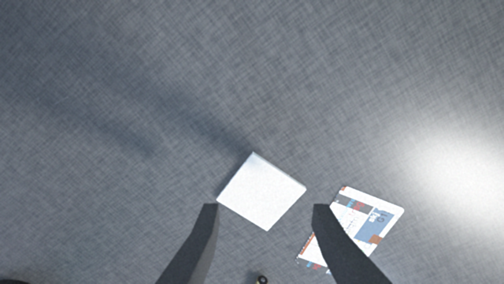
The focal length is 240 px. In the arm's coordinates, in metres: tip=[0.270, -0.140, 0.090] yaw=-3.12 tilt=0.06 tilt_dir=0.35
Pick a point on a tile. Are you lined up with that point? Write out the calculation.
Tile: at (261, 192)
Where the gripper would land: (265, 183)
Gap right in the image ≈ -0.003 m
Gap up in the image ≈ -0.007 m
Image right, in the arm's axes = (cos(yaw), sin(yaw)) = (cos(-3.12), sin(-3.12)) = (-1.000, -0.022)
Image up, in the arm's axes = (-sin(yaw), cos(yaw)) = (0.022, -1.000)
Move = gap right * image right + gap up * image up = -0.003 * (-1.000, -0.022) + (-0.007) * (0.022, -1.000) = (0.003, 0.007) m
Goal = tip + move = (0.270, -0.140) + (0.003, 0.007) = (0.273, -0.133) m
Length of the move = sqrt(0.003^2 + 0.007^2) = 0.008 m
Lined up (within 0.02 m)? 0.008 < 0.02, so yes
